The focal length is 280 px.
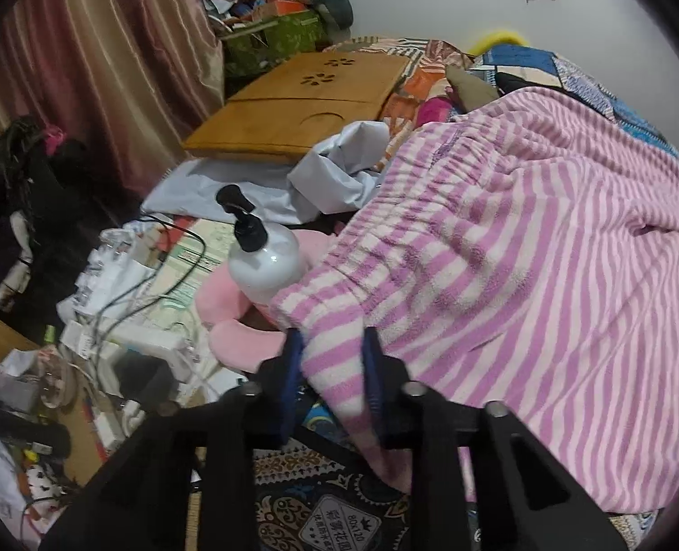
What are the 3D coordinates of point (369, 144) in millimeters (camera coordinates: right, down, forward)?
(36, -156, 302)

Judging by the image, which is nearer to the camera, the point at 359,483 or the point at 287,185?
the point at 359,483

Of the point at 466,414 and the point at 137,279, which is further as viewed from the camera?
the point at 137,279

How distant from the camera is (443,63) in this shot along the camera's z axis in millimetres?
650

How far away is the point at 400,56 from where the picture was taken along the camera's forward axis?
1.806 feet

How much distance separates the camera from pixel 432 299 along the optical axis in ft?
0.347

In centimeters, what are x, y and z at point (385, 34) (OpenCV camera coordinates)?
(26.5, -133.1, 107.6)

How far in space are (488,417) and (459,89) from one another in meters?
0.404

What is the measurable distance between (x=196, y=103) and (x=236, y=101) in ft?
3.034

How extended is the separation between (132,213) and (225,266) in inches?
43.53

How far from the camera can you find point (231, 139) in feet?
1.273

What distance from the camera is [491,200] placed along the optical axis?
0.119 metres

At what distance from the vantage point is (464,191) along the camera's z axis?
0.126 m

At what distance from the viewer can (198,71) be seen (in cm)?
97.3

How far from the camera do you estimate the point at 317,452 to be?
9.7 cm

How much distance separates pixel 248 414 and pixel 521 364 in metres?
0.097

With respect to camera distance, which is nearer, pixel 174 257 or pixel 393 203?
pixel 393 203
